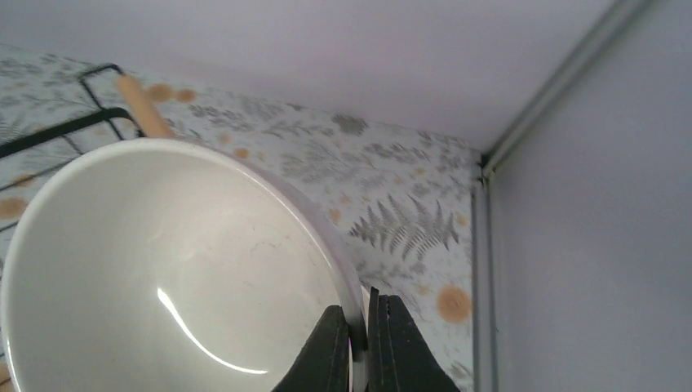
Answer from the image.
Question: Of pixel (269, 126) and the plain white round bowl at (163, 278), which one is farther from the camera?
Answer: pixel (269, 126)

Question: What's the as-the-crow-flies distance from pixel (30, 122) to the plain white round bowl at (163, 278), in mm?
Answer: ~535 mm

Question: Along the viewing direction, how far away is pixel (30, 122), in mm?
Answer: ~489 mm

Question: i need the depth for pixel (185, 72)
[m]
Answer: ~0.543 m

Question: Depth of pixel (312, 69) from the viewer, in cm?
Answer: ~49.7 cm

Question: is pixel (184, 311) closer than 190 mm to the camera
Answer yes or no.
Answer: yes

